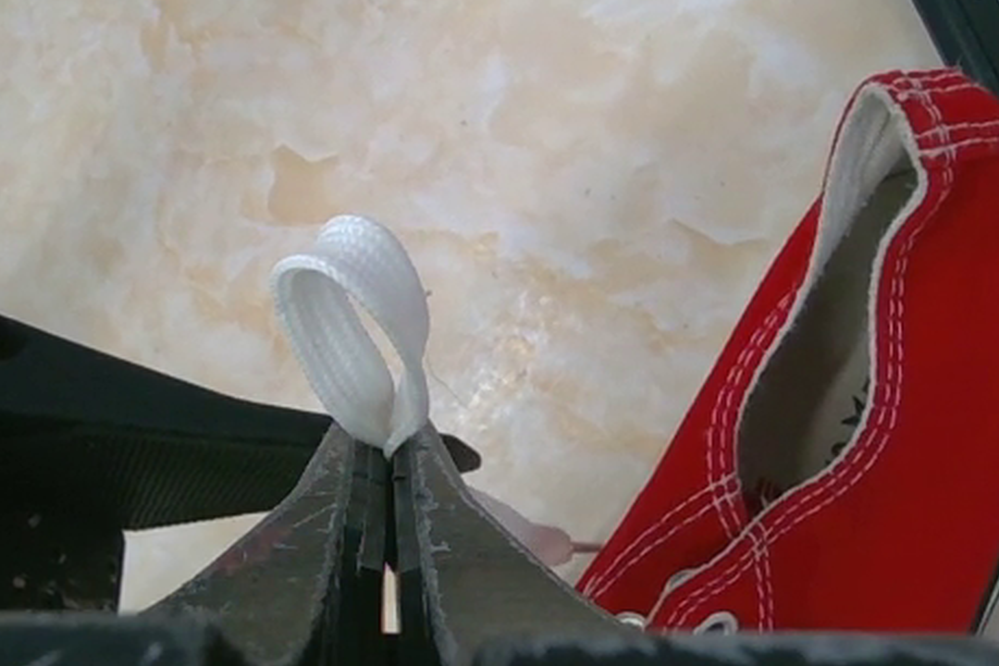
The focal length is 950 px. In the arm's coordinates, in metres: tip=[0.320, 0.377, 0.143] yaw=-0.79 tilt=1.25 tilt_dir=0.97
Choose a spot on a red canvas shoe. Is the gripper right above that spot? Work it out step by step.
Red canvas shoe: at (910, 392)
Going straight down, the gripper lands at: (626, 511)
Error right in the picture ~ 0.073 m
Error up in the picture ~ 0.008 m
Picture right, in the arm's axes = (cos(yaw), sin(yaw)) = (cos(-0.79), sin(-0.79)) = (0.704, -0.710)
Picture up, in the arm's axes = (-sin(yaw), cos(yaw)) = (0.710, 0.704)
Move = error right * picture right + error up * picture up = 0.073 * (0.704, -0.710) + 0.008 * (0.710, 0.704) = (0.057, -0.046) m
Goal = tip + move = (0.320, 0.377) + (0.057, -0.046) = (0.377, 0.331) m
Distance to move = sqrt(0.057**2 + (-0.046)**2) = 0.073 m
Lined up (within 0.02 m)? 0.073 >= 0.02, so no
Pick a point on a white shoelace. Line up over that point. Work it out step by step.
White shoelace: at (353, 273)
Going straight down, the gripper lands at: (626, 511)
Error right in the picture ~ 0.021 m (measured parallel to the ground, though from here the point appears left of the landing spot)
Error up in the picture ~ 0.009 m
Picture right, in the arm's axes = (cos(yaw), sin(yaw)) = (cos(-0.79), sin(-0.79)) = (0.704, -0.710)
Picture up, in the arm's axes = (-sin(yaw), cos(yaw)) = (0.710, 0.704)
Move = error right * picture right + error up * picture up = 0.021 * (0.704, -0.710) + 0.009 * (0.710, 0.704) = (0.021, -0.009) m
Goal = tip + move = (0.320, 0.377) + (0.021, -0.009) = (0.341, 0.368) m
Distance to move = sqrt(0.021**2 + (-0.009)**2) = 0.023 m
Lined up already (within 0.02 m)? 0.023 >= 0.02, so no
